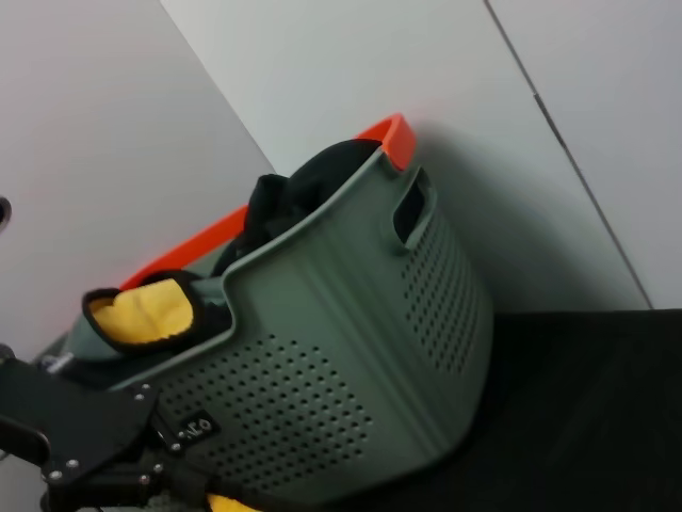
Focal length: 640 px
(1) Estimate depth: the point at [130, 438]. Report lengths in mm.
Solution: ~355 mm
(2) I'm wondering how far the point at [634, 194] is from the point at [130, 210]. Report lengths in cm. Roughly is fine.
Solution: ~50 cm
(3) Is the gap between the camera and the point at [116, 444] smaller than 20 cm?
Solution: no
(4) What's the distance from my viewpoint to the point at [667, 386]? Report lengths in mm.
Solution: ~386 mm
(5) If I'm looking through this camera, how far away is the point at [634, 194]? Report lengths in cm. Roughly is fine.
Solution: ~50 cm
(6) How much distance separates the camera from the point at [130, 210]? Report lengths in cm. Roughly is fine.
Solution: ~70 cm
